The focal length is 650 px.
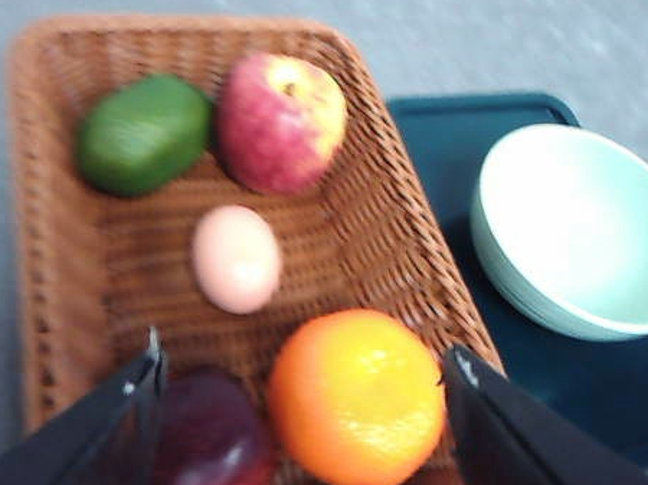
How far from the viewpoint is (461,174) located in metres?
0.453

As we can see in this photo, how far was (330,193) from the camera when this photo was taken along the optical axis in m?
0.390

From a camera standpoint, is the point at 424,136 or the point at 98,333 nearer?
the point at 98,333

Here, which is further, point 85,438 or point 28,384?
point 28,384

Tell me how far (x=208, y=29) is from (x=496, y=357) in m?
0.238

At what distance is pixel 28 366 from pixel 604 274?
1.112 ft

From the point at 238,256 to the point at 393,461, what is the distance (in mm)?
117

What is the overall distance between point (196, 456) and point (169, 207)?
0.159 meters

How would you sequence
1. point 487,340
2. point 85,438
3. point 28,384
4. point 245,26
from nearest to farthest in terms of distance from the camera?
point 85,438 < point 28,384 < point 487,340 < point 245,26

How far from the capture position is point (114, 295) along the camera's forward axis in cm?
32.9

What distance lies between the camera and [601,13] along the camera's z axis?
0.608 meters

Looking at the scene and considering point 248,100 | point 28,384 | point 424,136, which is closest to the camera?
point 28,384

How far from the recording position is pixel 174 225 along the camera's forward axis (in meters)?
0.360

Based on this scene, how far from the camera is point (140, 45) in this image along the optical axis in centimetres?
36.6

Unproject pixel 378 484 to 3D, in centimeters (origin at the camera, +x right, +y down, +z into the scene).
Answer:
(2.2, 9.9, 27.6)

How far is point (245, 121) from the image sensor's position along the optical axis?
1.100 ft

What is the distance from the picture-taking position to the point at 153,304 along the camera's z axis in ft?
1.092

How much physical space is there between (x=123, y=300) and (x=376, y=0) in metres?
0.337

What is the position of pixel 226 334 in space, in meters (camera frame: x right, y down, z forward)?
(-0.050, 0.047, 0.336)

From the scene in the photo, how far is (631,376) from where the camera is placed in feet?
1.320

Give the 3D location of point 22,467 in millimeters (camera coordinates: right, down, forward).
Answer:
(-39, 29, 86)

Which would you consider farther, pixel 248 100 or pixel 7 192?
pixel 7 192
